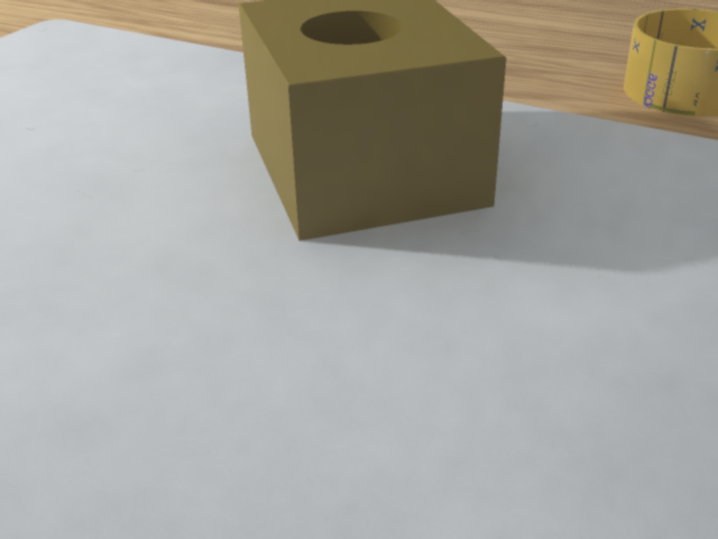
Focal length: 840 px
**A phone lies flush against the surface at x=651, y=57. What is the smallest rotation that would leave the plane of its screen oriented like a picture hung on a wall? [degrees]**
0

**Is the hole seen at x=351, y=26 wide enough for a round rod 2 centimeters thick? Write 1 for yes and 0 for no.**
1

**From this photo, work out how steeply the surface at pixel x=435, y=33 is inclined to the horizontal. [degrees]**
0

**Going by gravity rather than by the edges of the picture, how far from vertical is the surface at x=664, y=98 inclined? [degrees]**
0

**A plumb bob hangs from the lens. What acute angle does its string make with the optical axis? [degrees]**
55

